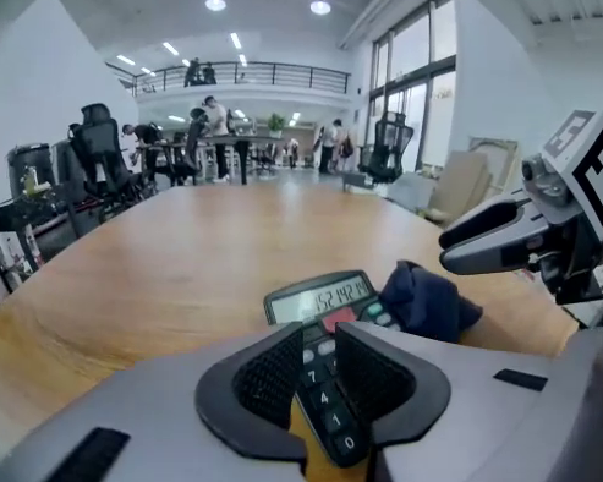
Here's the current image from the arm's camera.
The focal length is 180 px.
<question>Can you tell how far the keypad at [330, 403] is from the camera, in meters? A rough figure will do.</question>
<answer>0.1</answer>
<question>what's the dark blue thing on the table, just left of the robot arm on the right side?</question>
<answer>it looks like a crumpled piece of dark blue cloth.</answer>
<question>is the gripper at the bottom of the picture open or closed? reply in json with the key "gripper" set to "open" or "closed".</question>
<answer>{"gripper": "open"}</answer>
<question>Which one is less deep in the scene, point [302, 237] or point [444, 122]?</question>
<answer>point [302, 237]</answer>
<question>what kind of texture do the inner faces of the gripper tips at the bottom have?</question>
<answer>they're black with a fine, bumpy grid-like texture.</answer>
